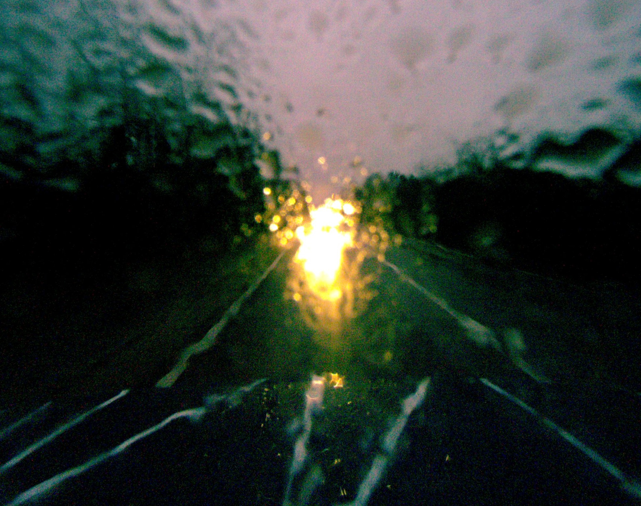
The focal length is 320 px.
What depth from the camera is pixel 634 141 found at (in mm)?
20312

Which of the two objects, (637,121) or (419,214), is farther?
(419,214)

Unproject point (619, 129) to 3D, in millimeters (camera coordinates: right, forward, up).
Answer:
(19491, 20427, 8053)

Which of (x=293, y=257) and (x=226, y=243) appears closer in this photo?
(x=293, y=257)

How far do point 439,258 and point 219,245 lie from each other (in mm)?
12503

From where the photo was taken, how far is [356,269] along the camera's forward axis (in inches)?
370

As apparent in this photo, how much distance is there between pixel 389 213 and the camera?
46.7 meters

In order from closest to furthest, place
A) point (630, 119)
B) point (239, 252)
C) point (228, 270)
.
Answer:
point (228, 270)
point (239, 252)
point (630, 119)

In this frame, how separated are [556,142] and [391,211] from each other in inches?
852

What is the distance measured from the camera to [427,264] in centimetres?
1015

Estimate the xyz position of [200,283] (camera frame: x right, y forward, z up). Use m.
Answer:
(-3.35, 9.13, -0.83)

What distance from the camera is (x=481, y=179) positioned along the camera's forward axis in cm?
3950

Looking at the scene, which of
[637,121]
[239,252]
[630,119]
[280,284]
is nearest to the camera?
[280,284]

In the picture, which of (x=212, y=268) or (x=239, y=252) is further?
(x=239, y=252)

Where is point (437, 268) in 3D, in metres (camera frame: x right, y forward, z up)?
(3.36, 9.47, -0.44)

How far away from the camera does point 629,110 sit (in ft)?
61.1

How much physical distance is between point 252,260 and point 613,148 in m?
29.3

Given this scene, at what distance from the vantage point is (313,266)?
994cm

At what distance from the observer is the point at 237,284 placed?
8.53 metres

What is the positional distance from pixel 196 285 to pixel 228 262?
3.88 meters

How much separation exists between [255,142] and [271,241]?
1862 centimetres

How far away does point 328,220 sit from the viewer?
30363 mm

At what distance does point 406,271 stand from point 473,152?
7600 cm
